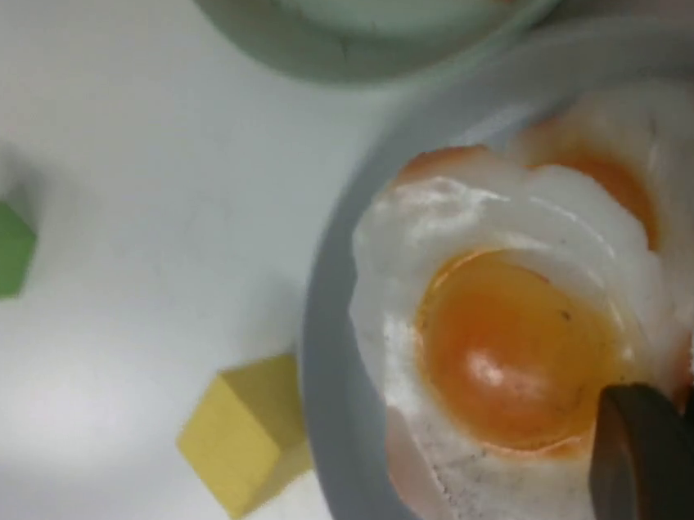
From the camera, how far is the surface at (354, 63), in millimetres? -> ~247 millimetres
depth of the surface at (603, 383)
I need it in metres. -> ~0.119 metres
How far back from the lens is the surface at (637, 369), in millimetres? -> ~116 millimetres
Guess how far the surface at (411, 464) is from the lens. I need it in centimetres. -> ~15.0 centimetres
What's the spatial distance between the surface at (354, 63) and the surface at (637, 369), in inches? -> ~6.3 inches
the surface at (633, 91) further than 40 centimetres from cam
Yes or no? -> no
